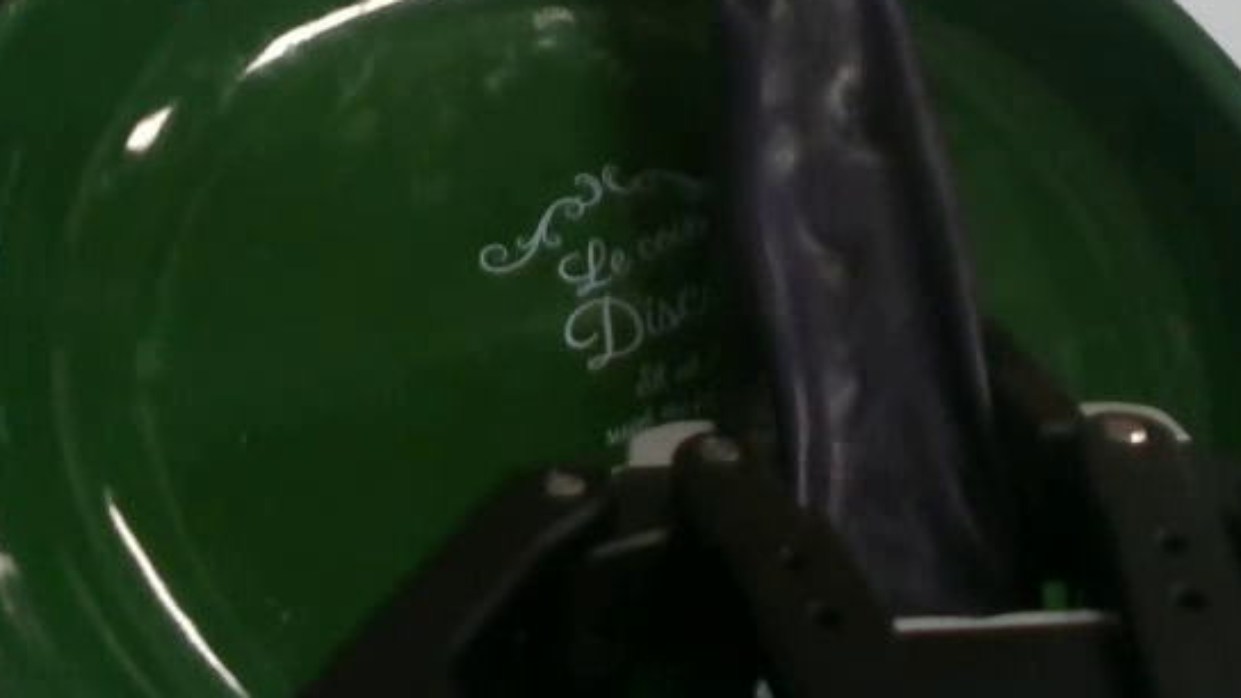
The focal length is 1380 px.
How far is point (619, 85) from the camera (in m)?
0.255
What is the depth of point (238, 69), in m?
0.233
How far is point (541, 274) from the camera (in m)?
0.230
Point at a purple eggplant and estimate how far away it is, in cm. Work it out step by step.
Position in the image: (852, 258)
Opposite edges: (730, 182), (937, 137)
Size in the image = sqrt((937 - 730)^2 + (182 - 137)^2) = 212 px
Real size: about 2.8 cm
Depth = focal length * real size / size in the image = 1380 * 2.8 / 212 = 18.2 cm
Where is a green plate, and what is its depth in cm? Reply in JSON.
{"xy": [304, 215], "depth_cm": 22.5}
